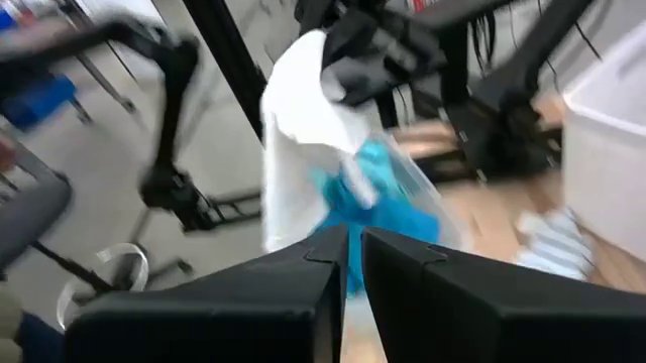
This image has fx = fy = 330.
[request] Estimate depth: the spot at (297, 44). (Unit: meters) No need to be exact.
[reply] 0.26 m
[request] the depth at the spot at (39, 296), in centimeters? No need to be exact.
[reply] 199 cm
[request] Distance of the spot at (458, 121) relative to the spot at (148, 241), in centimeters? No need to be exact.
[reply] 203 cm
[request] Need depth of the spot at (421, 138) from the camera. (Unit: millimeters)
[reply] 685 mm
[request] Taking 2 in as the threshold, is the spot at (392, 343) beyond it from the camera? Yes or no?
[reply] yes
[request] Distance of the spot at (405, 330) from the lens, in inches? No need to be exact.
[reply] 3 in
